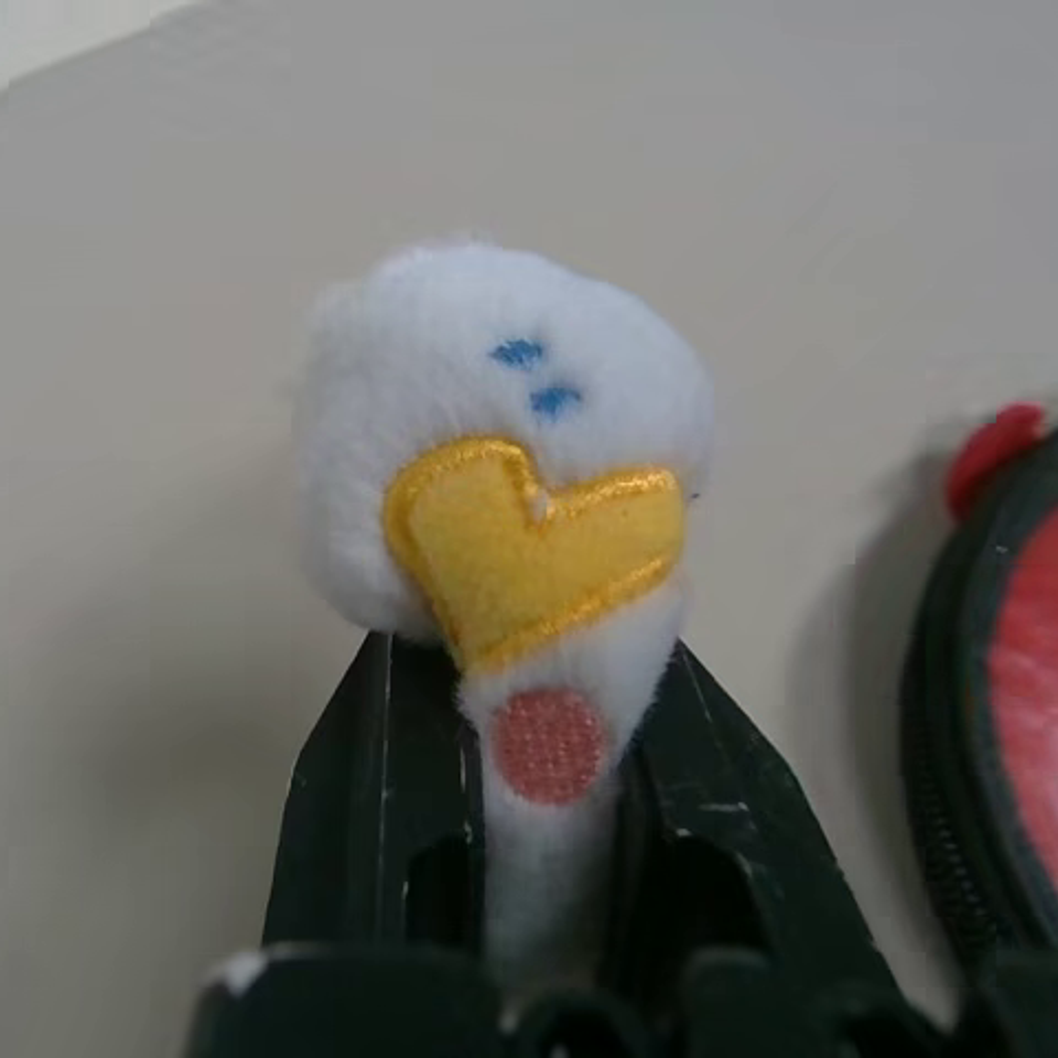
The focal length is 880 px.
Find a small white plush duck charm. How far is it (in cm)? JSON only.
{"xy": [488, 441], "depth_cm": 7.0}
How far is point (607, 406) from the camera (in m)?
0.07
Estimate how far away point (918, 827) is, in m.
0.14
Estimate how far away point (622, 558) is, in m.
0.07
